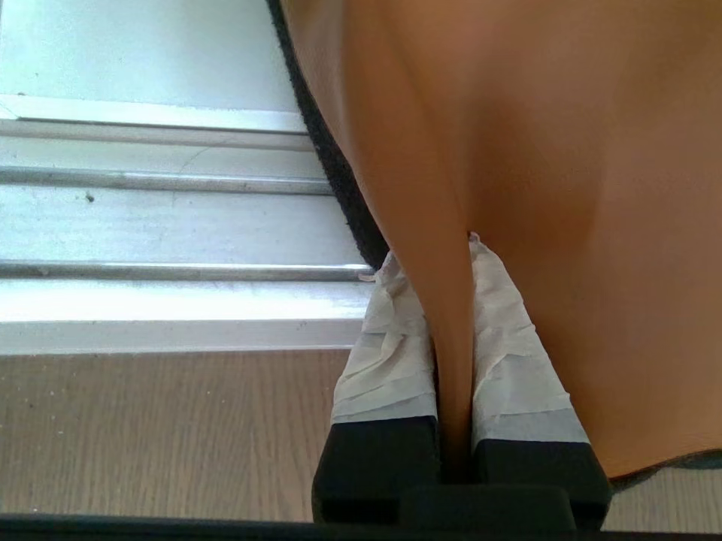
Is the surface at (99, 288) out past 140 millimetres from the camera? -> Yes.
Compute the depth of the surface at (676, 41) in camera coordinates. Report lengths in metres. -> 0.143 metres.
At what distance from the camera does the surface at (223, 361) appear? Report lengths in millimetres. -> 227 millimetres.
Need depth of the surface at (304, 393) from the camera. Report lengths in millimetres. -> 229 millimetres.
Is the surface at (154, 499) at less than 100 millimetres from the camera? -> No.
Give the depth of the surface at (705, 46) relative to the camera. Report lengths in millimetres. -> 144 millimetres.
